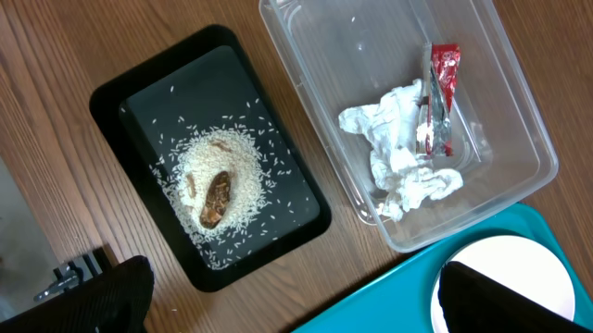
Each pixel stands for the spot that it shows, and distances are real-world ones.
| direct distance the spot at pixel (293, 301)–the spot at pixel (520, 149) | 322 millimetres |
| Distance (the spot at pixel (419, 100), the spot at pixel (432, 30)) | 105 millimetres |
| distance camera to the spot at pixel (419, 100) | 338 millimetres |
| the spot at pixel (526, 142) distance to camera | 306 millimetres |
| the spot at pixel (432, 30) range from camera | 372 millimetres |
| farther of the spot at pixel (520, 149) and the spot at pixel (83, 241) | The spot at pixel (83, 241) |
